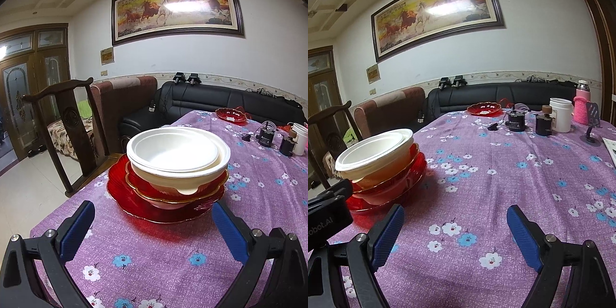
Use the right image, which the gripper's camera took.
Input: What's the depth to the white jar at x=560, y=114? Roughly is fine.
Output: about 41 centimetres
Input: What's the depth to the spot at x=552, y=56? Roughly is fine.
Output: about 123 centimetres
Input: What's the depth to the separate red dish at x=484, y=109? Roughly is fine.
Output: about 74 centimetres
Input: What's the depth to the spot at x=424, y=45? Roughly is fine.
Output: about 158 centimetres
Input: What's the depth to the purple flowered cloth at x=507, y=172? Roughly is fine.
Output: about 30 centimetres
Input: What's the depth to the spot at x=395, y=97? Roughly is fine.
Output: about 142 centimetres
